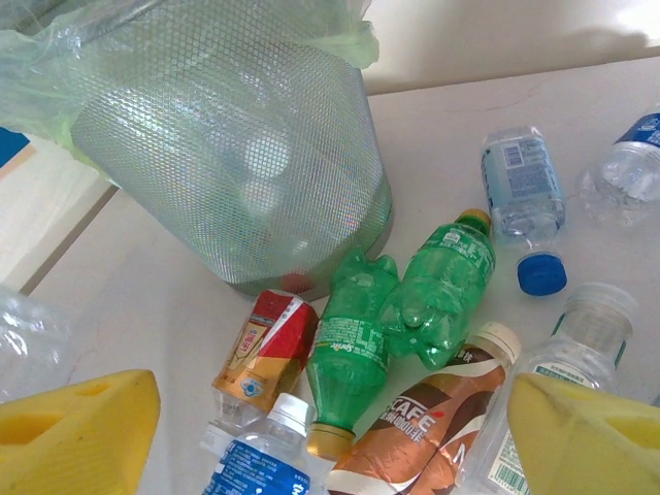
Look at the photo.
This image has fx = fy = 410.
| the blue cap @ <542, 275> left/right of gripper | Right |
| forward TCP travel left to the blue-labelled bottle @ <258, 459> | 9.9cm |
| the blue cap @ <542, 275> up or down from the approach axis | Down |
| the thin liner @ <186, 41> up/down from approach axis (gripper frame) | Up by 7.4cm |
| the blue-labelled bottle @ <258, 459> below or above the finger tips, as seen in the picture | Below |
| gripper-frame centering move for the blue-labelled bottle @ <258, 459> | Left by 4.7cm; down by 16.4cm |
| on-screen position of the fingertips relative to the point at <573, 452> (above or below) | Above |
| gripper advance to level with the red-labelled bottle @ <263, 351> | 17.4cm |
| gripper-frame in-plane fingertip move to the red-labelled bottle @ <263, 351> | Left by 5.3cm; down by 14.0cm |
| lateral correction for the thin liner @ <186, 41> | Left |
